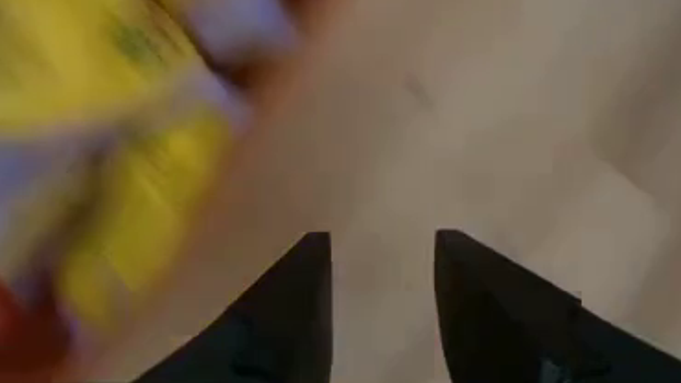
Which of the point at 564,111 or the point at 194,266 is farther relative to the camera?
the point at 564,111

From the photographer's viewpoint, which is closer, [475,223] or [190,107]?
[190,107]

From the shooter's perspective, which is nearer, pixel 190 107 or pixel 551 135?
pixel 190 107

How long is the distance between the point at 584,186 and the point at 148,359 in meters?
0.18

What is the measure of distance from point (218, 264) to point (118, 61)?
8.7 cm

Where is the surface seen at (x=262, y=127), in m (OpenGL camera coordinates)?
(-0.031, 0.025, -0.231)

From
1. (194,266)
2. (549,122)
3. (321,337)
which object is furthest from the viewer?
(549,122)

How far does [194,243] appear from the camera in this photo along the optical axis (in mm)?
227

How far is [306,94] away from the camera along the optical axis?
233mm

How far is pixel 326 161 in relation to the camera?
23.4 centimetres

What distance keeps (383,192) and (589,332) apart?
0.17 meters

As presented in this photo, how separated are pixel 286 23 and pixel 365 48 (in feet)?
0.22

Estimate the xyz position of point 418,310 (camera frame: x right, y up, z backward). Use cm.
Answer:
(3.0, -4.6, -23.8)

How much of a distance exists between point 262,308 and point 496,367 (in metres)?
0.03

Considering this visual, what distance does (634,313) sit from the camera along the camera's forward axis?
25.0 centimetres

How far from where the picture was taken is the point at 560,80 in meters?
0.25

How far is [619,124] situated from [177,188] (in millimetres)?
182

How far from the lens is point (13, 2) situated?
0.18 m

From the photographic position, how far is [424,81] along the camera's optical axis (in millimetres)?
239

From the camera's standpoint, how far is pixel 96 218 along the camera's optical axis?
0.18 meters

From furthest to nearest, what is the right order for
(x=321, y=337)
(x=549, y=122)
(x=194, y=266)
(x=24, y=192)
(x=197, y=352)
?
(x=549, y=122), (x=194, y=266), (x=24, y=192), (x=321, y=337), (x=197, y=352)

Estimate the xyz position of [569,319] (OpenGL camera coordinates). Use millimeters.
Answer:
(27, -15, -72)

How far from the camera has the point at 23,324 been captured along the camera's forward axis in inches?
6.95
